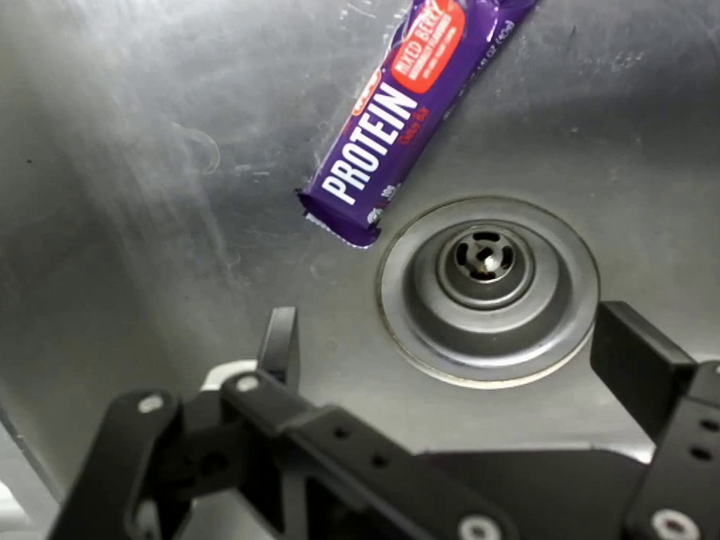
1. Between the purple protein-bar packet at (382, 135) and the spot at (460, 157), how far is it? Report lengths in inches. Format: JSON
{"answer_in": 1.6}
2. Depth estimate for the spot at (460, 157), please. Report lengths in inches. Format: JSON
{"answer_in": 10.2}
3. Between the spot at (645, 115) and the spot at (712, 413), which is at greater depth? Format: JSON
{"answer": "spot at (645, 115)"}
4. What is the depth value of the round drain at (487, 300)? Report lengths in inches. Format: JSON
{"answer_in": 12.8}
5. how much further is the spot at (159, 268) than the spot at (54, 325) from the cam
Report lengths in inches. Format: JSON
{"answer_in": 2.5}
